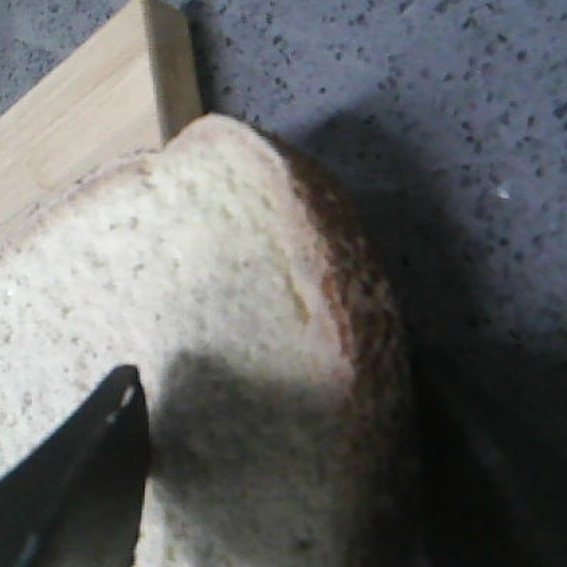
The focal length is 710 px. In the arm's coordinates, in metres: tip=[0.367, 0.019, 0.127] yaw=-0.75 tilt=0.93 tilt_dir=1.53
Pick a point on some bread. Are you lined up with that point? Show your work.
Bread: pixel (206, 262)
Spot straight below the gripper: (288, 411)
Error right in the image ≈ -0.012 m
Error up in the image ≈ 0.026 m
Image right, in the arm's axes = (cos(yaw), sin(yaw)) = (cos(-0.75), sin(-0.75)) = (0.732, -0.682)
Image up, in the arm's axes = (-sin(yaw), cos(yaw)) = (0.682, 0.732)
Move = error right * image right + error up * image up = -0.012 * (0.732, -0.682) + 0.026 * (0.682, 0.732) = (0.009, 0.027) m
New position = tip + move = (0.367, 0.019) + (0.009, 0.027) = (0.376, 0.046) m
Length of the move = sqrt(0.009^2 + 0.027^2) = 0.028 m
Lined up (within 0.02 m)? 0.028 >= 0.02, so no
